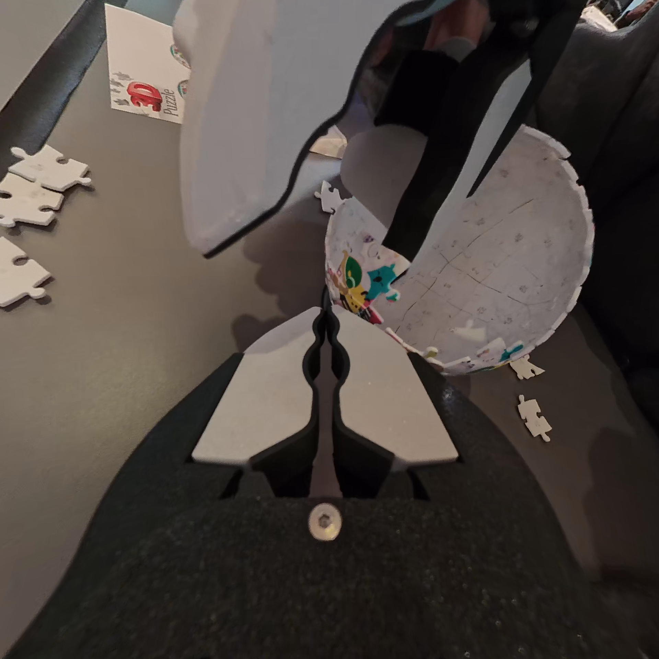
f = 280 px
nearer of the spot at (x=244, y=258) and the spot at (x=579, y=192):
The spot at (x=579, y=192).
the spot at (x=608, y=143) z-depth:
262 millimetres.
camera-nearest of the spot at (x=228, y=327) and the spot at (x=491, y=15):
The spot at (x=491, y=15).
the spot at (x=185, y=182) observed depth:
56 millimetres.
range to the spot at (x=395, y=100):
106 millimetres.
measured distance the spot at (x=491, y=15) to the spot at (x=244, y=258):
158 millimetres.
